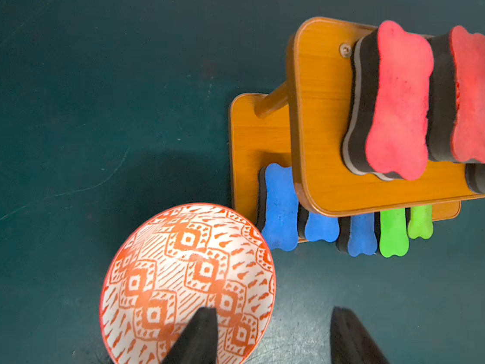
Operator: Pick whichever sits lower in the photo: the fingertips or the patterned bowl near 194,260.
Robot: the fingertips
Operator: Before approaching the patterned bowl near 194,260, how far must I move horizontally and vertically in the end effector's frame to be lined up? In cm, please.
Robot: 6.6 centimeters to the left / 8.8 centimeters down
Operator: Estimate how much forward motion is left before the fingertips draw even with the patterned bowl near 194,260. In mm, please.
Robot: 117 millimeters
